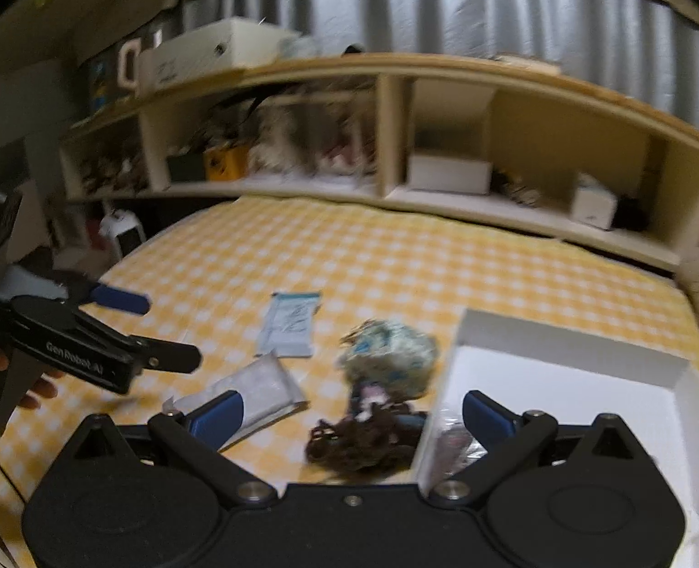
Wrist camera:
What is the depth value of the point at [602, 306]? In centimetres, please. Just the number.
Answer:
40.6
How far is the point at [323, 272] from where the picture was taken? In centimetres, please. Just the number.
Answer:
49.4
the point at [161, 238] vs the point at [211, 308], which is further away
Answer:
point at [161, 238]
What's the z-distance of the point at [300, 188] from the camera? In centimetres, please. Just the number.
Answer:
74.6
